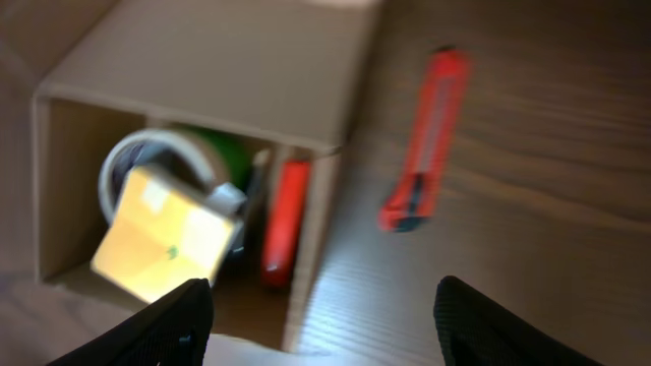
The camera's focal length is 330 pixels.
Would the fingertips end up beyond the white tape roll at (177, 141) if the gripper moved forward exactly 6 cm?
No
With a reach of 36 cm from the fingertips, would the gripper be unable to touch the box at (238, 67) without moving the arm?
No
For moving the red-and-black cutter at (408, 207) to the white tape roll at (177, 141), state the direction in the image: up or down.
Up
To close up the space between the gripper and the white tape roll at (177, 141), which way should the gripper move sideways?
Left
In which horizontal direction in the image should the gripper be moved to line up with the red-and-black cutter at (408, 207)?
Right
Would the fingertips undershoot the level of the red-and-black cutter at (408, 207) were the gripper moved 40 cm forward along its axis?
No
